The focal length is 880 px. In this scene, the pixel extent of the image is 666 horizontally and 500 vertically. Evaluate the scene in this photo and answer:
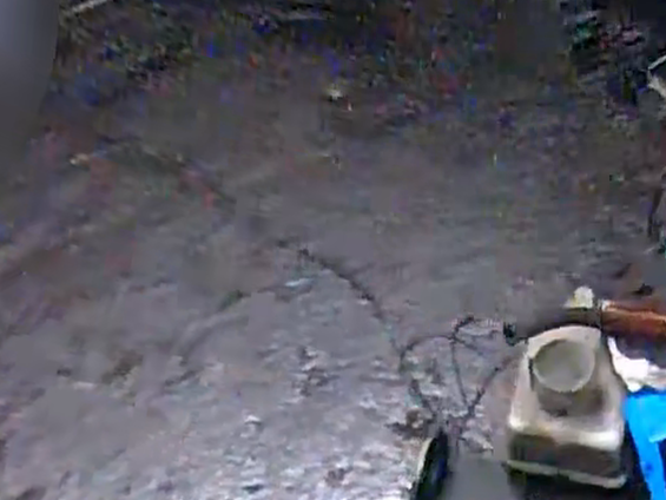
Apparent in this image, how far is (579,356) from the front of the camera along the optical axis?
2.454 feet

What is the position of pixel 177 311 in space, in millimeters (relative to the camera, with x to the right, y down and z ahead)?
(-249, 102, 1613)

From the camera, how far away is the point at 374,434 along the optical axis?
59.90 inches

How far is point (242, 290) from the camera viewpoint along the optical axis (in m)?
1.589

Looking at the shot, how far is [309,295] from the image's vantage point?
5.157 ft

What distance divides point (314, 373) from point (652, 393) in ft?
3.036

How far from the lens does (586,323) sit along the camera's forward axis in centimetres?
75.5

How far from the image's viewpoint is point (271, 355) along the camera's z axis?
1585 millimetres

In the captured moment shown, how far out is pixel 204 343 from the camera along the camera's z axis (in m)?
1.581

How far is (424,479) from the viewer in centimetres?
88.1

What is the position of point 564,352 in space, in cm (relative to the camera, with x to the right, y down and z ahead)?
(20.2, 9.0, 75.0)

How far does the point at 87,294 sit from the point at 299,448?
0.458 m

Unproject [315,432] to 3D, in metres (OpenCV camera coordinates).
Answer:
(-0.018, 0.302, 1.537)

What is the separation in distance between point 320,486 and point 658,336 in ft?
2.825

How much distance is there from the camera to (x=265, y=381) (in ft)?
5.229
